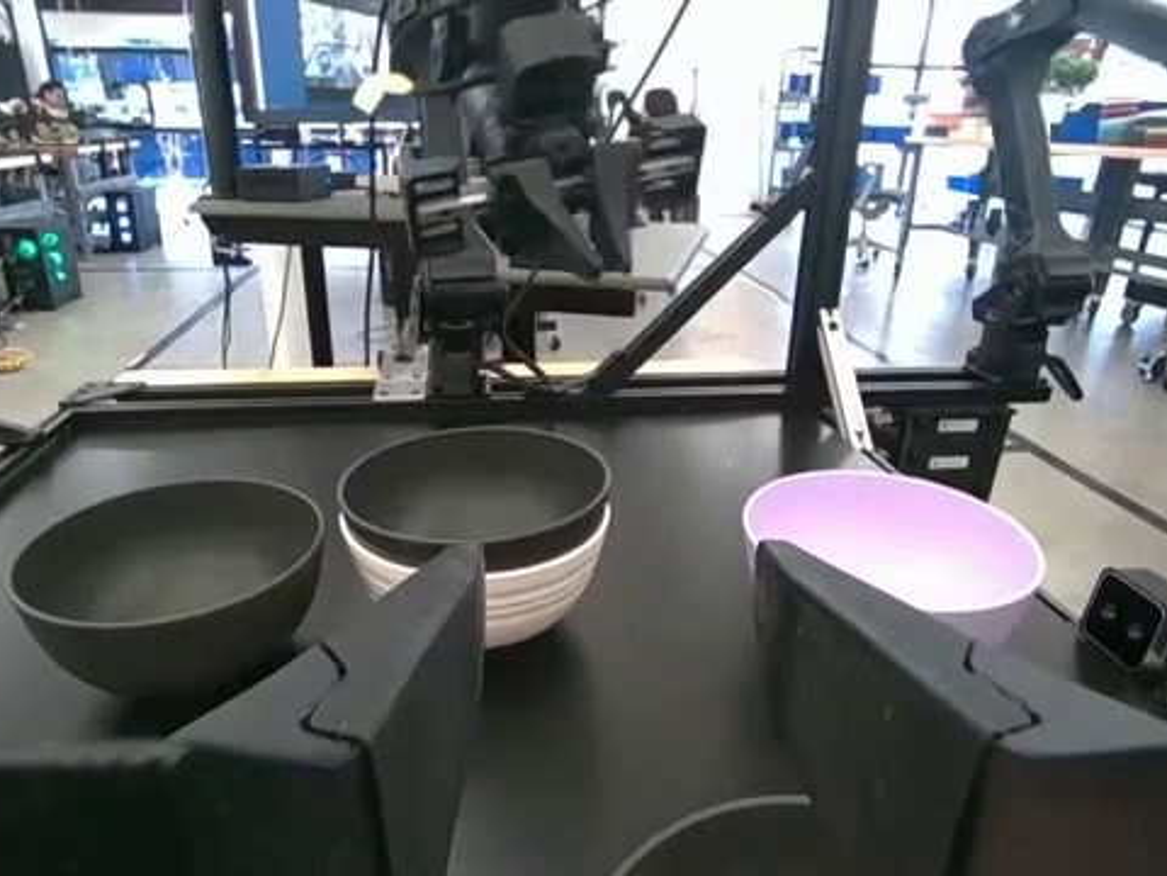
Does a rightward nudge carry the black bowl at (x=164, y=585) toward the centre or away from the centre of the image? Answer: toward the centre
Which half of a non-mirrored copy of this photo contains the black bowl at (x=164, y=585), right or left? Answer: left
